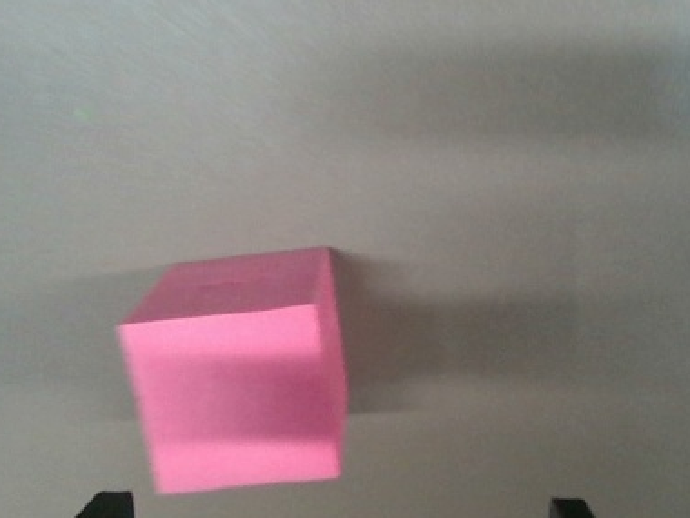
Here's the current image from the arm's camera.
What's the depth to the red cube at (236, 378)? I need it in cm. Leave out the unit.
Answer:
21.9
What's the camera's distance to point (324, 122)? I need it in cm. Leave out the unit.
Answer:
25.3
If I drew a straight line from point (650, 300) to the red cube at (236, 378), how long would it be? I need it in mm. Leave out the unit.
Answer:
159
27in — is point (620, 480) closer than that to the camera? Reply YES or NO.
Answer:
YES
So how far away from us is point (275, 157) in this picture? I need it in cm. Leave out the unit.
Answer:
25.8
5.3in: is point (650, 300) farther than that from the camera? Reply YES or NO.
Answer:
YES
